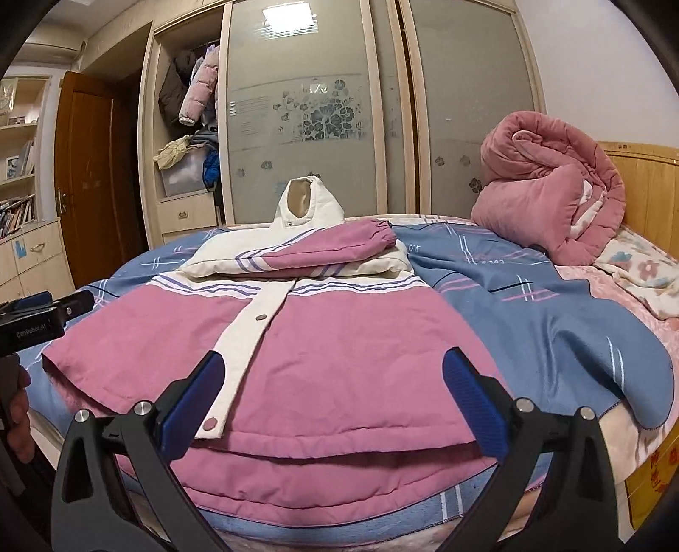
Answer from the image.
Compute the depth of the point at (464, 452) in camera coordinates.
15 cm.
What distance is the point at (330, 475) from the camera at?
15 cm.
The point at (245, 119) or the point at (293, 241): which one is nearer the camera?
The point at (293, 241).
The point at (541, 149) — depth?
62 cm.
